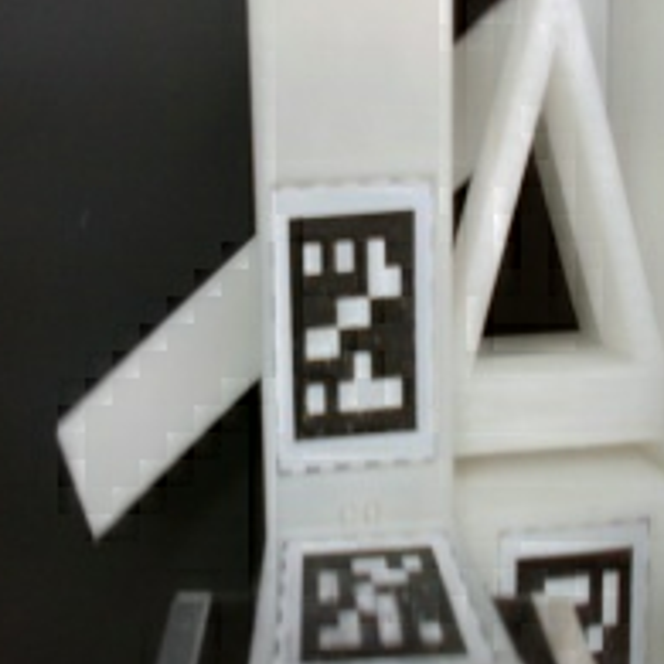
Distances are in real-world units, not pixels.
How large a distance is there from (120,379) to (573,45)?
12.1 cm

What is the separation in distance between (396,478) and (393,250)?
2.8cm

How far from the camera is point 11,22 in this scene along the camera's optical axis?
16.9cm

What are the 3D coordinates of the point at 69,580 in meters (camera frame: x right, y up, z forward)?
(-0.090, -0.048, 0.185)

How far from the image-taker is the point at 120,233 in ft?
0.580

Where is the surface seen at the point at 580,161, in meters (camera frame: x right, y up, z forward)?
(0.054, 0.021, 0.118)

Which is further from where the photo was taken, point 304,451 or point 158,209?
point 158,209

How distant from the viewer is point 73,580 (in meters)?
0.185

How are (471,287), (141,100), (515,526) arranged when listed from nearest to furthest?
(515,526), (471,287), (141,100)

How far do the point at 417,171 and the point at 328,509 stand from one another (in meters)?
0.046

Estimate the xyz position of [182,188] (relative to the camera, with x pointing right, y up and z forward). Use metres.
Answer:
(-0.049, 0.026, 0.177)

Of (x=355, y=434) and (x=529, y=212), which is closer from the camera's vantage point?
(x=355, y=434)

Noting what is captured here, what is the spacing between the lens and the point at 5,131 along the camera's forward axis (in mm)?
172

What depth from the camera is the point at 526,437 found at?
13.3 centimetres

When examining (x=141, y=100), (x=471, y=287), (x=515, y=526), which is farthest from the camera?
(x=141, y=100)

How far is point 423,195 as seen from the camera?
11.7 cm

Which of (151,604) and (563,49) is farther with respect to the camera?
(151,604)

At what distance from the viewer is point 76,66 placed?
6.77 inches

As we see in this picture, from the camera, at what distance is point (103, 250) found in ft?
0.580

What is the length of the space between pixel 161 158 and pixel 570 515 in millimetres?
134

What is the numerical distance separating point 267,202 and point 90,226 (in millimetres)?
107

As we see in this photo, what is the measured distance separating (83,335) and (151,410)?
0.047 metres

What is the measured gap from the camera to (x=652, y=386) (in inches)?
4.50
